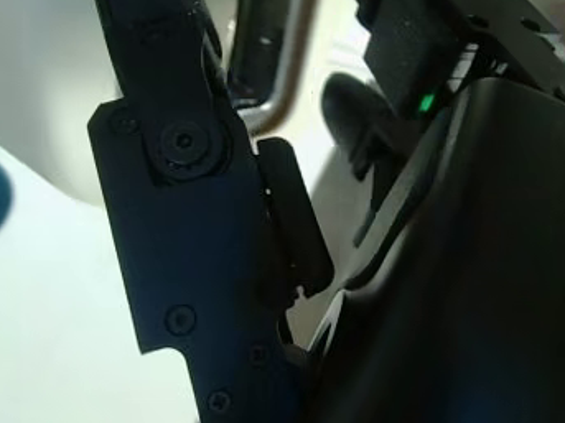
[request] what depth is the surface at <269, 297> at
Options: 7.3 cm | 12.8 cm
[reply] 7.3 cm
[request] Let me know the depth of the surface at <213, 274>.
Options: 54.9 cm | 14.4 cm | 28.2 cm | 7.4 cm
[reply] 7.4 cm
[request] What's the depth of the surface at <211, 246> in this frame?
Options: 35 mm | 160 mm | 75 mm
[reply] 75 mm
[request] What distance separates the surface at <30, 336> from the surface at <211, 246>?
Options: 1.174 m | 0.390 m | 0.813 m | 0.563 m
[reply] 0.390 m
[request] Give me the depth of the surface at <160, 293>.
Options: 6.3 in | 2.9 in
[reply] 2.9 in
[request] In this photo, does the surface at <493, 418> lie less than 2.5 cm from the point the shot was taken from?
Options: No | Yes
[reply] No
